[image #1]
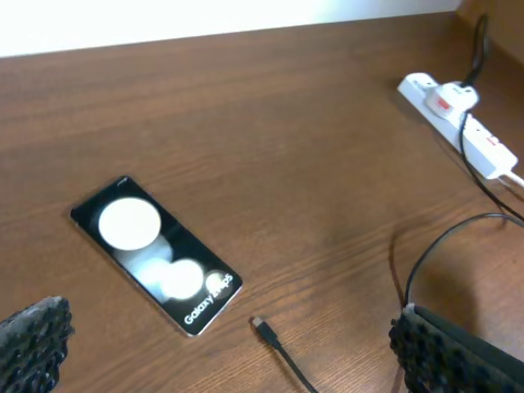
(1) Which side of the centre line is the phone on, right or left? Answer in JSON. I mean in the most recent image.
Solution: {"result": "left"}
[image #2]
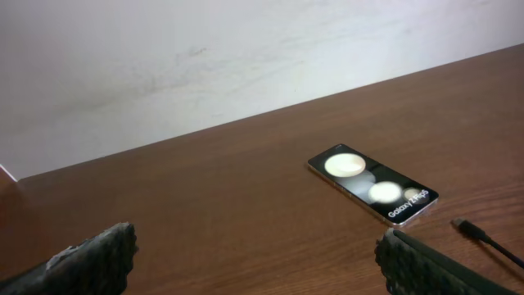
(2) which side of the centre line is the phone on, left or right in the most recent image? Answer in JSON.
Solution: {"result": "right"}
